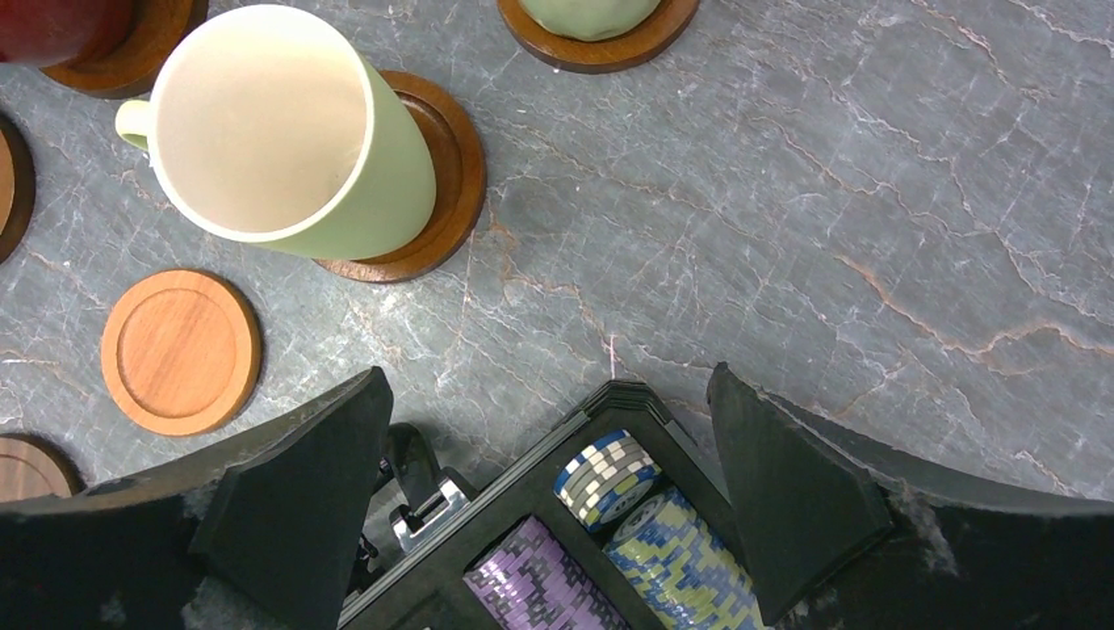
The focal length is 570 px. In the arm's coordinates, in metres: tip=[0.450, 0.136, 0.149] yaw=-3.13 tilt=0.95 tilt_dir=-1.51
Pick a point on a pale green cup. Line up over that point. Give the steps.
Pale green cup: pixel (276, 127)
Going straight down, the gripper lands at: (571, 366)
Error right in the image ~ -0.123 m
Error up in the image ~ 0.101 m
Image right, in the arm's axes = (cos(yaw), sin(yaw)) = (cos(-3.13), sin(-3.13)) = (-1.000, -0.012)
Image up, in the arm's axes = (-sin(yaw), cos(yaw)) = (0.012, -1.000)
Move = error right * image right + error up * image up = -0.123 * (-1.000, -0.012) + 0.101 * (0.012, -1.000) = (0.124, -0.100) m
Goal = tip + move = (0.450, 0.136) + (0.124, -0.100) = (0.574, 0.036) m
Length of the move = sqrt(0.124**2 + (-0.100)**2) = 0.159 m
Already lined up (within 0.02 m)? 0.159 >= 0.02, so no
